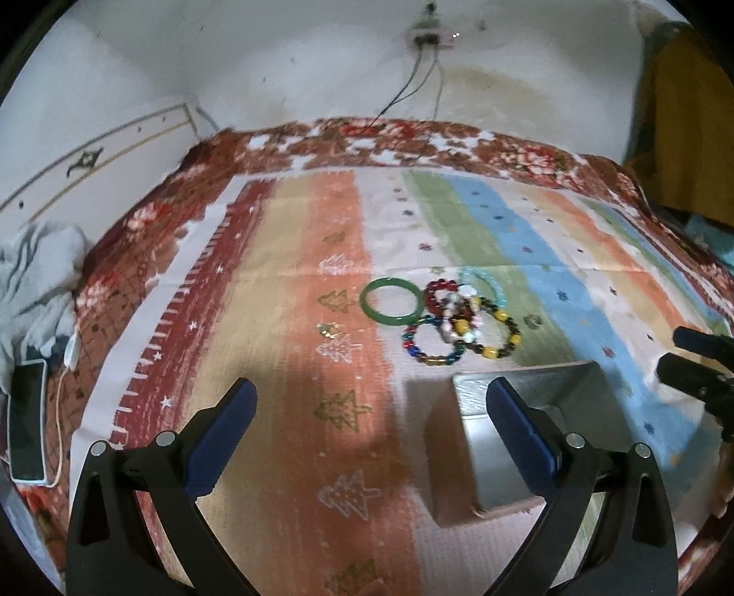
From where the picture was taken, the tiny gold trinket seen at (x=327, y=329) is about 28.3 centimeters away.
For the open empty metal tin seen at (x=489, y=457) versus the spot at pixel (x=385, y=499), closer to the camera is the spot at pixel (x=385, y=499).
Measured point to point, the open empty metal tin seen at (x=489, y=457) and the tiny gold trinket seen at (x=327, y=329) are 19.5 centimeters apart.
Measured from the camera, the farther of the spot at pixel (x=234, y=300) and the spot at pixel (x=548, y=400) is the spot at pixel (x=234, y=300).
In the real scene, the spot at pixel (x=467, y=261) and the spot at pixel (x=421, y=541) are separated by 35.2 centimeters, point to point.
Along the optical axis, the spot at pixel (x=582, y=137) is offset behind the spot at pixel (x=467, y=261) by 50.3 centimeters.
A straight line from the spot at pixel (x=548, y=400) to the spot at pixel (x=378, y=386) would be 15.9 centimeters long.
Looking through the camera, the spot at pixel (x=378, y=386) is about 23.5 centimeters away.
